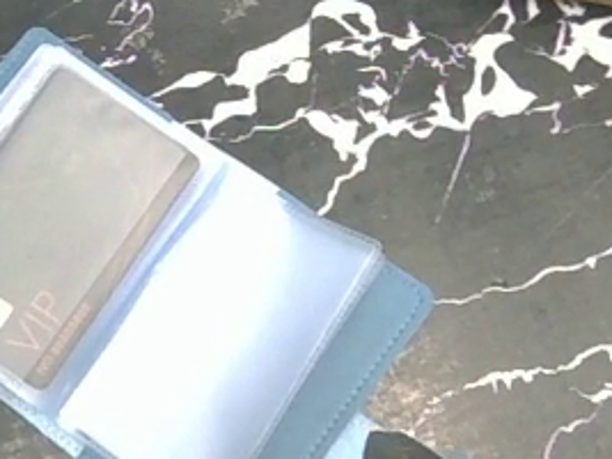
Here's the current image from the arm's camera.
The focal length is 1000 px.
Prompt: Find the depth of pixel (283, 249). Report lengths in cm. Tell me briefly.
Response: Approximately 29.3 cm.

Prompt: What's the camera depth reading for pixel (76, 37)? Report lengths in cm. Tell me briefly.
Response: Close to 32.9 cm.

Prompt: What is the distance between the camera and pixel (404, 219)? Report lengths in cm. Tell me briefly.
Response: It's 31.4 cm away.

